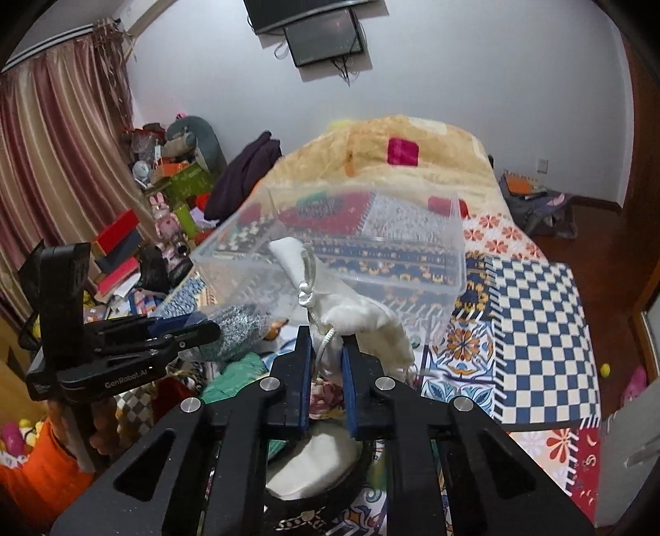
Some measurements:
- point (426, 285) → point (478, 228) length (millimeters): 328
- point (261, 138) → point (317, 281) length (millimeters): 1048
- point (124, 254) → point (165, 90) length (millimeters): 1404
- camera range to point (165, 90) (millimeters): 1314
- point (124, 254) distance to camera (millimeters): 970
